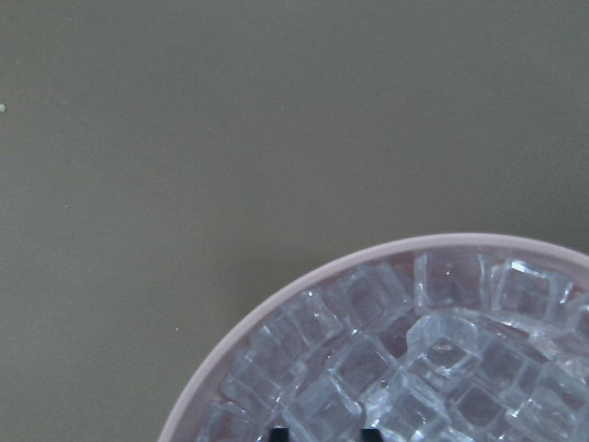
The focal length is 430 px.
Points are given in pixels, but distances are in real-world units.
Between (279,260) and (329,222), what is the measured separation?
33mm

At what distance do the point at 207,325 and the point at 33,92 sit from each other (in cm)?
15.3

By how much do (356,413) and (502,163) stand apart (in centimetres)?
14.7

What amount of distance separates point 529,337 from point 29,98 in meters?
0.263

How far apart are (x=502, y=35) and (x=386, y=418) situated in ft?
0.645

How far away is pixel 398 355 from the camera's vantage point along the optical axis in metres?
0.171

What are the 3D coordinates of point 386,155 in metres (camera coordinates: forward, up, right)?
(0.224, 0.036, 0.048)

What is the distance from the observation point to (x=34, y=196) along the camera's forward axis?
8.90 inches

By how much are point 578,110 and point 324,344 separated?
0.594 ft

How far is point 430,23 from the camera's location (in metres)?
0.222

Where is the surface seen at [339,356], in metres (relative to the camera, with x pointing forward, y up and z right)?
(0.172, -0.053, 0.018)

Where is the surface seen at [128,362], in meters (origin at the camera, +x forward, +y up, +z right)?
(0.228, -0.074, -0.089)

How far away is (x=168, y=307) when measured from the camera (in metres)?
0.227

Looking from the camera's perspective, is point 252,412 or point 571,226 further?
point 571,226

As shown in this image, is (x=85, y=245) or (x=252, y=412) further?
(x=85, y=245)

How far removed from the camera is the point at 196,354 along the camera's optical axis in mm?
227

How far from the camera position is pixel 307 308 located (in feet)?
0.556

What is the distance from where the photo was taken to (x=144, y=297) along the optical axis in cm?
22.7

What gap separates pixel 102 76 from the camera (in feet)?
0.736

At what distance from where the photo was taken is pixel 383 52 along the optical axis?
0.732 feet

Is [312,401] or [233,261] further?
[233,261]
